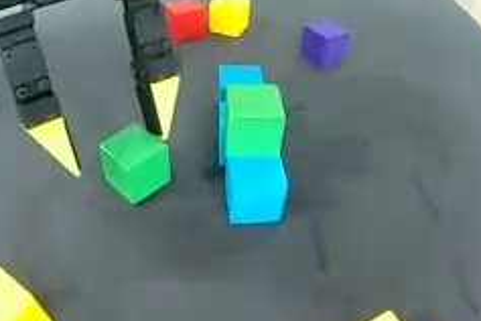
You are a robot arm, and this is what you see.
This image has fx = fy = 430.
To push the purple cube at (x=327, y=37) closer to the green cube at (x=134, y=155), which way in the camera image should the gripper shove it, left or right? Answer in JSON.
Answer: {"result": "left"}
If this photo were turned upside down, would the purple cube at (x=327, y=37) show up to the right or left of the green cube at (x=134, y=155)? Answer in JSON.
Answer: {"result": "left"}
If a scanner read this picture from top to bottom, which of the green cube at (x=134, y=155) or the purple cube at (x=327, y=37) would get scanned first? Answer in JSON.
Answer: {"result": "the purple cube"}
